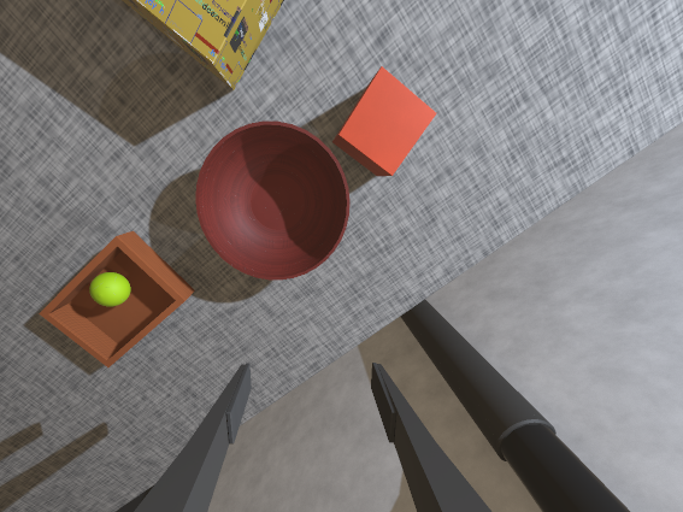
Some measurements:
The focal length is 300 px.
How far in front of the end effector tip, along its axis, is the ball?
about 168 millimetres
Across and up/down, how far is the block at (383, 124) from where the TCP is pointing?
64 millimetres to the right and 160 millimetres up
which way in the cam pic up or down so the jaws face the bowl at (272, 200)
up
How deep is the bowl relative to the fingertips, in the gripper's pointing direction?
about 200 millimetres
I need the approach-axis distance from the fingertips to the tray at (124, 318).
about 208 millimetres
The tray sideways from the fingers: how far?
237 millimetres to the left
